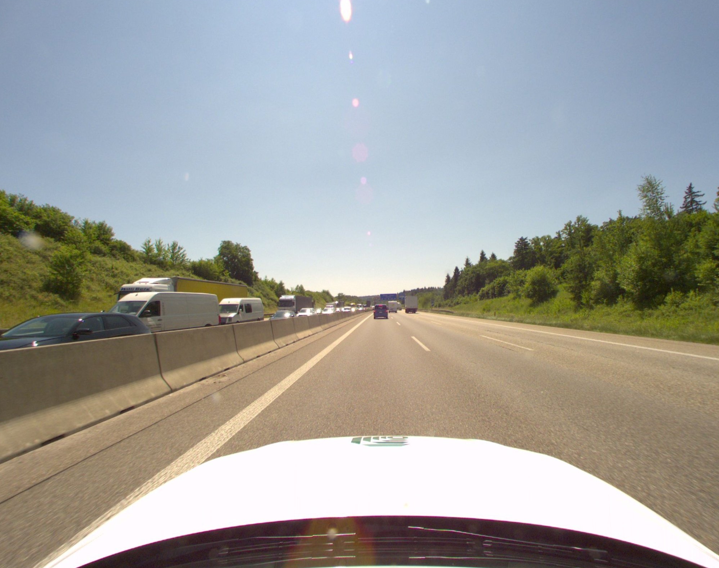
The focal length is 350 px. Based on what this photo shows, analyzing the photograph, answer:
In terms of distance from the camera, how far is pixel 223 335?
31.2ft

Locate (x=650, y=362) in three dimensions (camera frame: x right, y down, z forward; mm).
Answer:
(7420, 1980, 8434)

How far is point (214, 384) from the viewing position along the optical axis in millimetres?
7139

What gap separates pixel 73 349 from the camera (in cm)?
499

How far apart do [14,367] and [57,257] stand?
36.9m

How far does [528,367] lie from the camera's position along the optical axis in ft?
26.5

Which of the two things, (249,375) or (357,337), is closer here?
(249,375)

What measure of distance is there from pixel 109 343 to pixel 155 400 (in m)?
1.21

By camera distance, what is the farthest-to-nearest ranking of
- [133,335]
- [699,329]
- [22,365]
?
[699,329]
[133,335]
[22,365]

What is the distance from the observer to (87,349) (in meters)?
5.19

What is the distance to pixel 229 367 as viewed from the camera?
359 inches

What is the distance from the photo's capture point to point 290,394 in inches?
240

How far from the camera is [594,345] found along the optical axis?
476 inches

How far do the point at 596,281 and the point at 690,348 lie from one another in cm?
1805

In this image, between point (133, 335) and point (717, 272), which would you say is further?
point (717, 272)

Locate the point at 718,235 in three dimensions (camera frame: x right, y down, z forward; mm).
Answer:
(18529, -2445, 17307)

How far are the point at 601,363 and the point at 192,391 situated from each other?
9.34 metres

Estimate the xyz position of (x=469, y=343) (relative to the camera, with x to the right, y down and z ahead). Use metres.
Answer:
(4.40, 2.37, 13.58)

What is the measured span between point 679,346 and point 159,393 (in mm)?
15329

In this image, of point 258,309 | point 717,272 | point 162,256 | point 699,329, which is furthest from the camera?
point 162,256

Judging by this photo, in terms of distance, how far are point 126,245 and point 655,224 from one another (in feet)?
208

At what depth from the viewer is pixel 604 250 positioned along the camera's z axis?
26.9 m

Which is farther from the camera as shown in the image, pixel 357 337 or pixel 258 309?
pixel 258 309
